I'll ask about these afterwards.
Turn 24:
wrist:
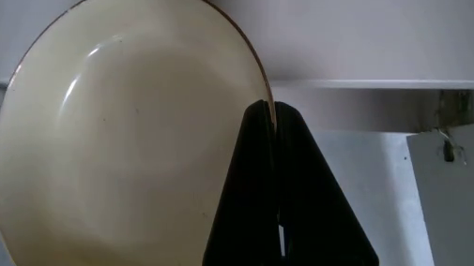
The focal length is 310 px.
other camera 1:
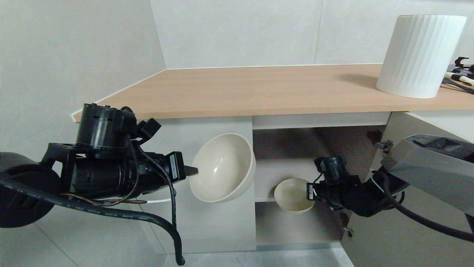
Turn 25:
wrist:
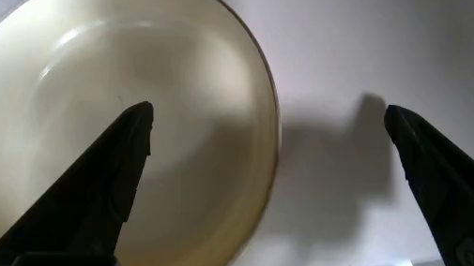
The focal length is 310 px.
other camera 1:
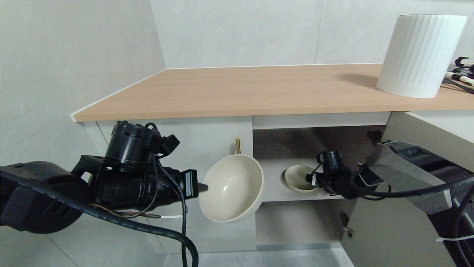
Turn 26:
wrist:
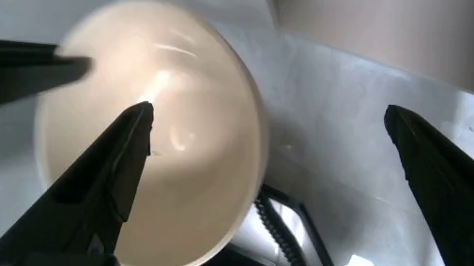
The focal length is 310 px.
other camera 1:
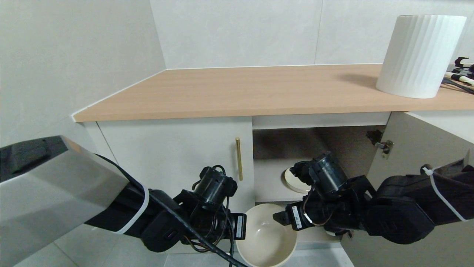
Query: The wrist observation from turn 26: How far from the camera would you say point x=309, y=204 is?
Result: around 0.678 m
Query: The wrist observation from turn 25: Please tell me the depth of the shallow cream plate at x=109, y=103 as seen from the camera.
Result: around 0.161 m
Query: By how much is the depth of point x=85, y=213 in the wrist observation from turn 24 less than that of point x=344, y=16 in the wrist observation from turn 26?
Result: 0.365 m
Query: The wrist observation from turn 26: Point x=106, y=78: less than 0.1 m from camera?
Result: nope
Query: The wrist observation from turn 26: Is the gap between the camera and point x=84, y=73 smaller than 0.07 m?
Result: nope
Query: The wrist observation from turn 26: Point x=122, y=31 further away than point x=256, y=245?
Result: nope
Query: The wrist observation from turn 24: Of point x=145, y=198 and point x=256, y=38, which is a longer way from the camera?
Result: point x=256, y=38
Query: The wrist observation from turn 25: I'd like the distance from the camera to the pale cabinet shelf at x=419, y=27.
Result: around 0.143 m
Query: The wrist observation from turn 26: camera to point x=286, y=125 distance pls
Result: around 0.685 m
